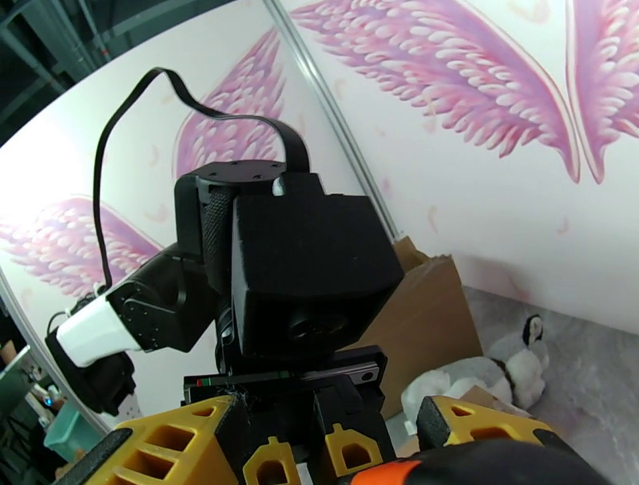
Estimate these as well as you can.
Question: Is the surface at (468, 186) nearer to the camera than the surface at (544, 187), or the other way round? Reply in plain English.
Answer: The surface at (544, 187).

Question: Is the surface at (295, 307) nearer to the camera than the surface at (486, 214), or the other way round? Reply in plain English.
Answer: The surface at (295, 307).

Question: Is the surface at (379, 194) nearer to the camera than the surface at (298, 264), or the other way round? Reply in plain English.
Answer: The surface at (298, 264).

Question: Tell me the distance between the camera and the surface at (194, 409). I need it in cm. Reply in plain English.
Answer: Roughly 8 cm from the viewpoint.

Question: Quick check: how far is the surface at (486, 214) from the surface at (194, 409), in cm? Reply in plain English.
Answer: 63 cm

Question: How far off is the surface at (379, 194) from the surface at (468, 186), in cm? Reply in plain English.
Answer: That's roughly 33 cm.

